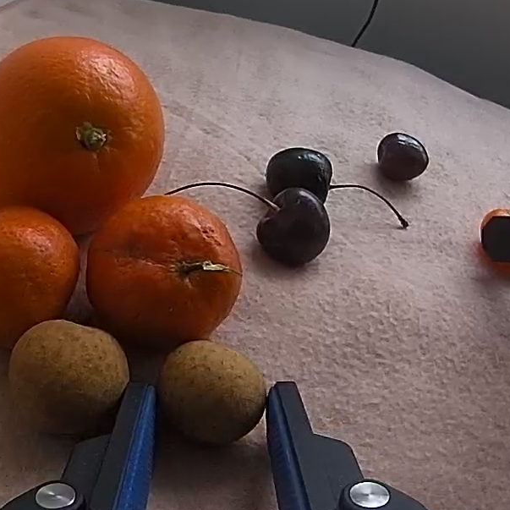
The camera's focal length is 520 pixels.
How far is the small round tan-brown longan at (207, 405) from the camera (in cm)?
12.1
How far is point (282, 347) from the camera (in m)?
0.150
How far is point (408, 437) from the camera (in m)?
0.132
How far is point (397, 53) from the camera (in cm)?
48.3
